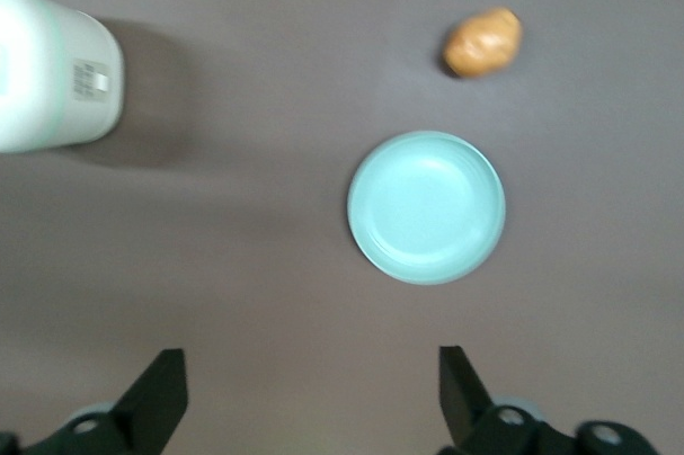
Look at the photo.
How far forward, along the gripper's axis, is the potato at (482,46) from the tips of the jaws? Around 36.4 cm to go.
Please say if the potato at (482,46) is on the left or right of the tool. Looks like right.
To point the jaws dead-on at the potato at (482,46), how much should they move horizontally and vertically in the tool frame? Move 16.6 cm right and 17.7 cm up.
